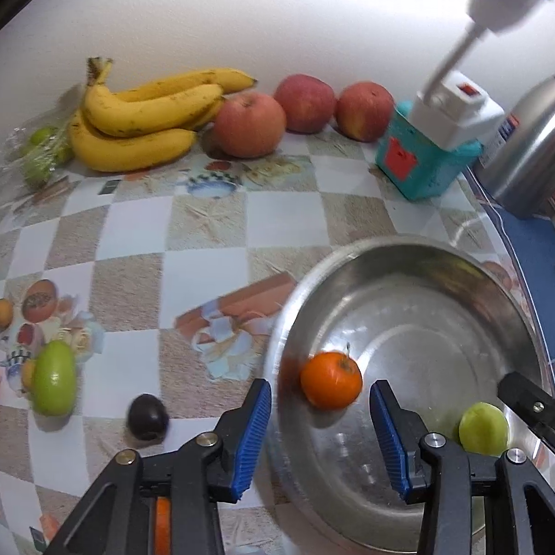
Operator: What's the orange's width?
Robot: 35 millimeters.
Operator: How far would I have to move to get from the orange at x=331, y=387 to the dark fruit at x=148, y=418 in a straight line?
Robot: 109 millimeters.
